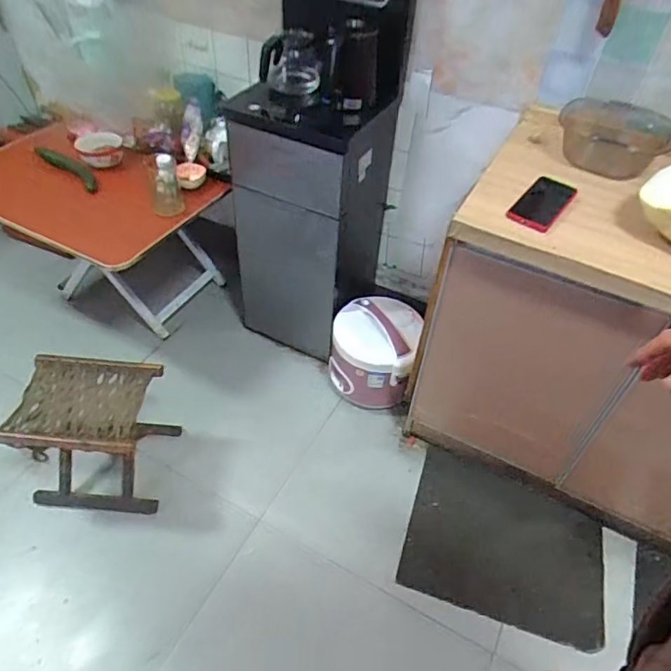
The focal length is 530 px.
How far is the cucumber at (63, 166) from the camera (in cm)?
147.1
